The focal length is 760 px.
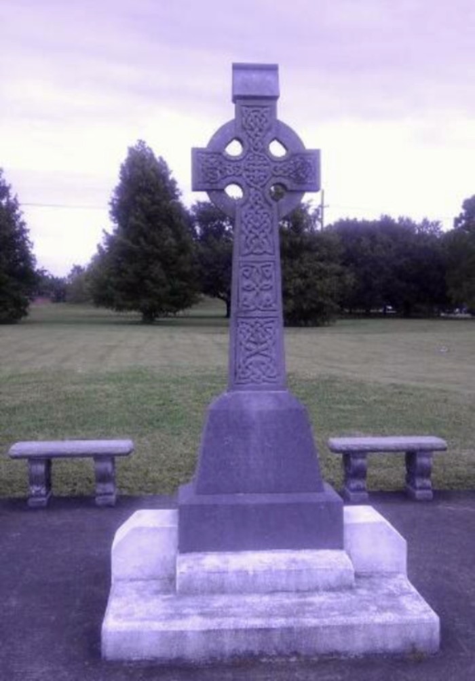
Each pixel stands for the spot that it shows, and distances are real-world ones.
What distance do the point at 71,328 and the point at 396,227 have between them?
3358cm

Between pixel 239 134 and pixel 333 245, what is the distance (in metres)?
43.7

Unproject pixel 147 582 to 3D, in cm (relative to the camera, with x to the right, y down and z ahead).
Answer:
(-56, 151, 475)

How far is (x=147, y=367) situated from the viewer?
60.9 feet

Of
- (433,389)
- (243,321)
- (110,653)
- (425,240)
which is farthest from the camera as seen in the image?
(425,240)

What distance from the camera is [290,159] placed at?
4.99 meters

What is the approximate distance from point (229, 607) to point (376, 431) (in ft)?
24.4

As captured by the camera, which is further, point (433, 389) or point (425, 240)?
point (425, 240)

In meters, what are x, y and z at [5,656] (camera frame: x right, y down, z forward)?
(-1.30, 1.77, 4.27)

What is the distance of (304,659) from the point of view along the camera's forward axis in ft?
13.7

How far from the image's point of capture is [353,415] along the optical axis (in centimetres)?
1275

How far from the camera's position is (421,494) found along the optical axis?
24.9 feet

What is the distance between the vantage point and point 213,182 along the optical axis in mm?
4938

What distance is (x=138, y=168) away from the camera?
50438 millimetres

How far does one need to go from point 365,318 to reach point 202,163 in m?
59.1

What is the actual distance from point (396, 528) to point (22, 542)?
319 centimetres

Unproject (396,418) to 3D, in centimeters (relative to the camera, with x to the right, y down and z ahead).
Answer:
(261, 128, 1255)

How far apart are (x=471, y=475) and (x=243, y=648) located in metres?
5.38

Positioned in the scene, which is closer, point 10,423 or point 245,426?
point 245,426

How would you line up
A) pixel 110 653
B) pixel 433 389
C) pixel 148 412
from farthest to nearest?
pixel 433 389, pixel 148 412, pixel 110 653

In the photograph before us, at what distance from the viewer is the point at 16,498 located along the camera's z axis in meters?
7.66

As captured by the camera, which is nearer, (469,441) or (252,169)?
(252,169)

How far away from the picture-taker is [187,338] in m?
32.5
